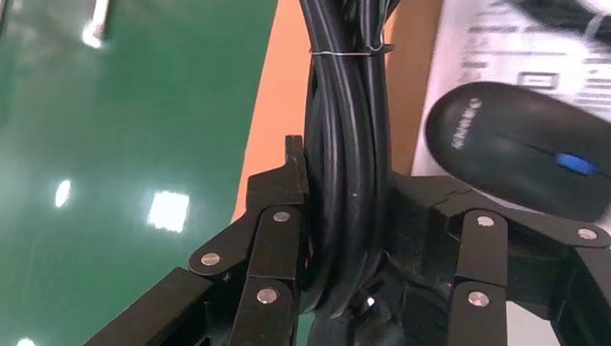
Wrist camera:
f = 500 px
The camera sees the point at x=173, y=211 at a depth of 155.5 centimetres.
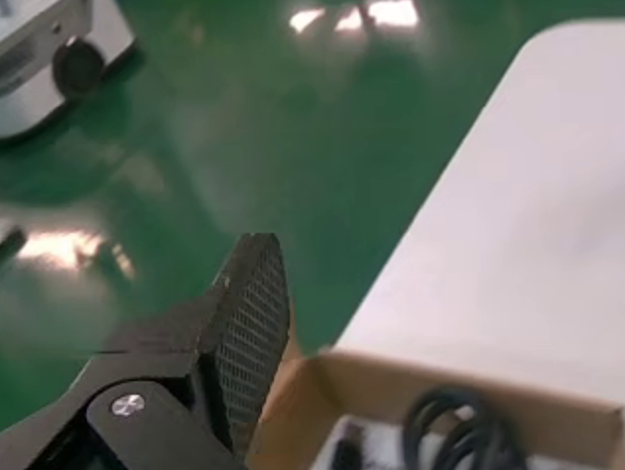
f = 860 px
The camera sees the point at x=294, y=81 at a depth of 247.3 centimetres.
